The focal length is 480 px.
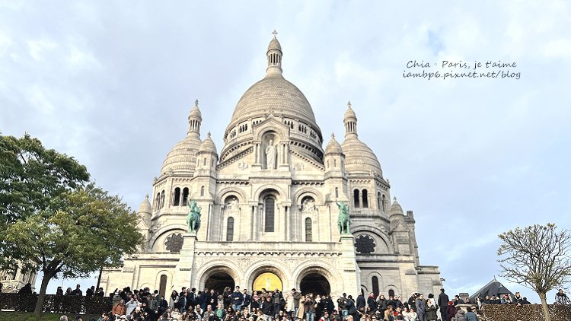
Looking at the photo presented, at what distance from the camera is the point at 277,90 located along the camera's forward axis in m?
57.2

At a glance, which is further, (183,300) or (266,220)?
(266,220)

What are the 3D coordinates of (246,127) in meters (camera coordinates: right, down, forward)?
(-4.42, -3.73, 53.69)

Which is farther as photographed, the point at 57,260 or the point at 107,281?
the point at 107,281

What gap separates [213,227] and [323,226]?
867 centimetres

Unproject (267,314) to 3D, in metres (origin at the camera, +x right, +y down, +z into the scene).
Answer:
(-0.79, 6.82, 21.06)

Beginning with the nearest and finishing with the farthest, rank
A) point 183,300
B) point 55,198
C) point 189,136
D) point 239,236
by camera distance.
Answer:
point 183,300 → point 55,198 → point 239,236 → point 189,136

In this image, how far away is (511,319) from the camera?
22906 mm

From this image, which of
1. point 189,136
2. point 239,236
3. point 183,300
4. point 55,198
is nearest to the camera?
point 183,300

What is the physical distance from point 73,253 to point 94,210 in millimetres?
2729

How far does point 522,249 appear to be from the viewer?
27078 mm

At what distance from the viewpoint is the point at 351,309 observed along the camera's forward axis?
68.9 ft

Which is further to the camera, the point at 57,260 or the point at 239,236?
the point at 239,236

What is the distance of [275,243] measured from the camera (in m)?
31.8

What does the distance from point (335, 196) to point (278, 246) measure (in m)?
8.26

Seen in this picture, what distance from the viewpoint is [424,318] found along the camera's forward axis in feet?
67.3

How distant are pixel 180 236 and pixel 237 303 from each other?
79.9ft

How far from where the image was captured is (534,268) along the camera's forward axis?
2659 centimetres

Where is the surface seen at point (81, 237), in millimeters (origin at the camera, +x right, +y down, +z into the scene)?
(-10766, 4085, 25172)

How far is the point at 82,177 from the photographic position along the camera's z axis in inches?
1160

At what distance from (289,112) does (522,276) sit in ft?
108

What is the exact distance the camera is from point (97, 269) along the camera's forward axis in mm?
27406

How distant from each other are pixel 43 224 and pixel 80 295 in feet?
14.1
